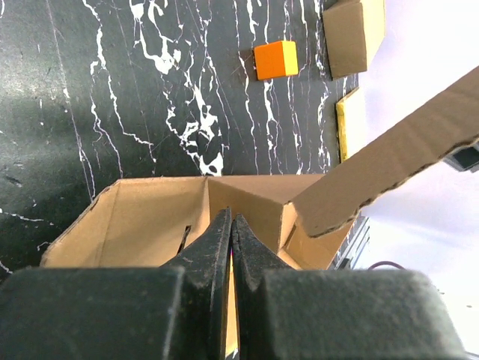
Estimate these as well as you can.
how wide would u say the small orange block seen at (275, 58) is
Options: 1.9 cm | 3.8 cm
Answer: 3.8 cm
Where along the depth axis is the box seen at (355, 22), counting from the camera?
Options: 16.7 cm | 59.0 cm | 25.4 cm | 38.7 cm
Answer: 38.7 cm
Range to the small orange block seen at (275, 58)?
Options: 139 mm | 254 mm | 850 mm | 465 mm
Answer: 254 mm
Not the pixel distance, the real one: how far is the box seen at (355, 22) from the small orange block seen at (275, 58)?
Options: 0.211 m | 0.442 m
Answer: 0.211 m
